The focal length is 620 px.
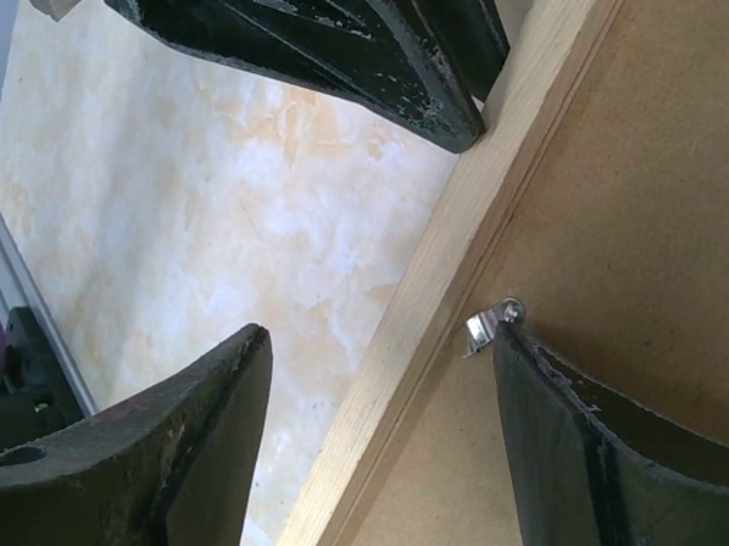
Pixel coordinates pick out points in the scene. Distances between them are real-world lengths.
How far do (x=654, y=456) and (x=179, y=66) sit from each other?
10.82 inches

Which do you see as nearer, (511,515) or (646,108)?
(646,108)

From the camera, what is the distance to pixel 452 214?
150 mm

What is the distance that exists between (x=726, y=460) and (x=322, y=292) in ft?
0.517

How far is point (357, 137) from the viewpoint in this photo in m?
0.205

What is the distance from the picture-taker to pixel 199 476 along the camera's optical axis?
96 millimetres

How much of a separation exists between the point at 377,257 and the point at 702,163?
10.3 centimetres

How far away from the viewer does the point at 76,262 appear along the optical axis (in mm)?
380

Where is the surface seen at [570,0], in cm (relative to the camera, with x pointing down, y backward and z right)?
(-5.8, -12.7, 4.4)

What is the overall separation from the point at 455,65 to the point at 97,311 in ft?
0.961

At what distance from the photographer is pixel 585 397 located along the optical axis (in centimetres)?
9.7

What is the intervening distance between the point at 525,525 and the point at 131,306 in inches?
10.16

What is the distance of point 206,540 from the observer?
10.1 centimetres

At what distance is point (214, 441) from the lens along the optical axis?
0.103 metres

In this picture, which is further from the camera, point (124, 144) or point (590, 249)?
point (124, 144)

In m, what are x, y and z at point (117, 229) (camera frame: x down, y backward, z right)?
(-0.024, -0.340, -0.132)

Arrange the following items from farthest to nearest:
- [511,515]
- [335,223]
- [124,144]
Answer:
[124,144] → [335,223] → [511,515]

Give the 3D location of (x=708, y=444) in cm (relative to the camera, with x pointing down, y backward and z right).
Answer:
(2.2, -7.8, 4.5)

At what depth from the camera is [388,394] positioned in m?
0.166

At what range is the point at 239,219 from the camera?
25.5 cm

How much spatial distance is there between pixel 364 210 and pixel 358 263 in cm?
1.7

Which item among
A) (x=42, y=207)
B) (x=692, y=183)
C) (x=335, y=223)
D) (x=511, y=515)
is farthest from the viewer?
(x=42, y=207)

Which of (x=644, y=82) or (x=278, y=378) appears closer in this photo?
(x=644, y=82)
